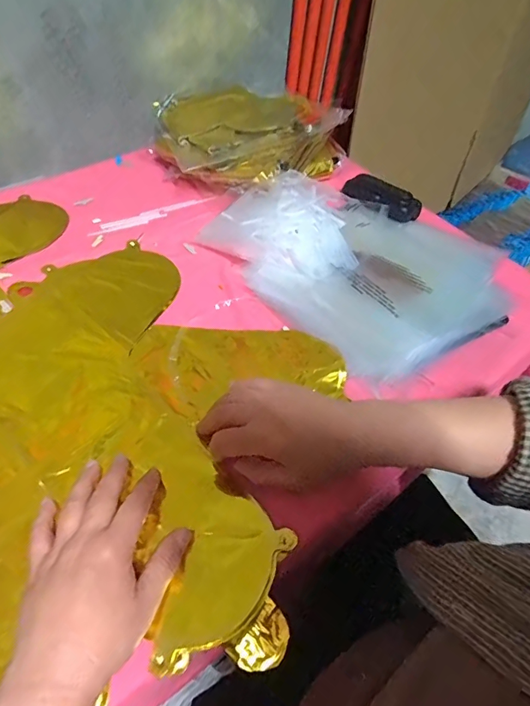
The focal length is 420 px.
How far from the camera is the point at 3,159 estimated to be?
1.797 feet

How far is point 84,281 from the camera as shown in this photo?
0.488 metres

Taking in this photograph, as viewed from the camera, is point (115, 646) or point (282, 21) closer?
point (115, 646)

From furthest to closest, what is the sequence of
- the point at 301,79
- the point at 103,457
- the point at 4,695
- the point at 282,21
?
the point at 301,79
the point at 282,21
the point at 103,457
the point at 4,695

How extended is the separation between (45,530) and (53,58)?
0.546 metres

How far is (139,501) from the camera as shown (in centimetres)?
31.5

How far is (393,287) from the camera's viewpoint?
18.35 inches

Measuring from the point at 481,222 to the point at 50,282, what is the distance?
3.531 feet

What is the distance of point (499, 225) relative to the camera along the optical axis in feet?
3.661

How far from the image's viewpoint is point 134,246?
53.1cm

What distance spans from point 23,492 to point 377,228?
48.3 centimetres

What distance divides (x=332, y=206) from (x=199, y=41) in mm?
341

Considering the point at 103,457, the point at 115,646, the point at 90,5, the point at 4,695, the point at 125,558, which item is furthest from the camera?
the point at 90,5

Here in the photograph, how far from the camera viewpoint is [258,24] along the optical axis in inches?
25.83

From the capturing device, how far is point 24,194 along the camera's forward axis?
1.893 ft

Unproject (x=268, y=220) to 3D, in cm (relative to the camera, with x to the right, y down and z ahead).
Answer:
(0.4, -15.5, 49.4)

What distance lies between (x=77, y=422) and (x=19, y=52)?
448 millimetres

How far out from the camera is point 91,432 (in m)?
0.382

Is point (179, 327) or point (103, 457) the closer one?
point (103, 457)

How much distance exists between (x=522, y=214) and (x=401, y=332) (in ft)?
3.080

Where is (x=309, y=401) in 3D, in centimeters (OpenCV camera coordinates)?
(3.6, 3.9, 34.0)

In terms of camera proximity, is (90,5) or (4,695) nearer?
(4,695)

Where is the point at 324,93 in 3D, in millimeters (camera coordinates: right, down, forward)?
(115, -505, 819)
